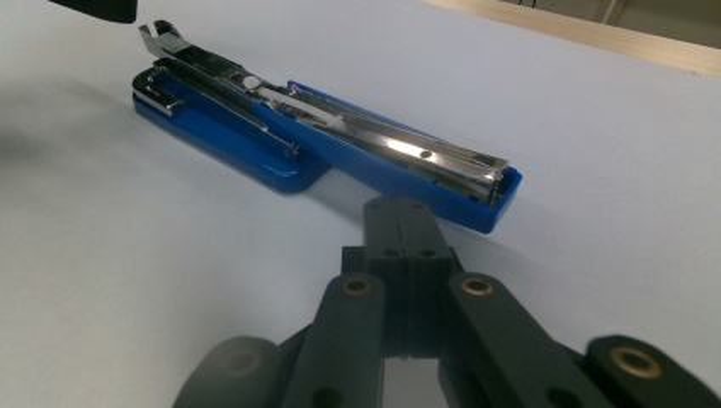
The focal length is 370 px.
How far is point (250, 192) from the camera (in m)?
0.170
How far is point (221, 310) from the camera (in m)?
0.133
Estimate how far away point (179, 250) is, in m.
0.150
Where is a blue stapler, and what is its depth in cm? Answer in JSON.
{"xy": [284, 131], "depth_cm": 16.1}
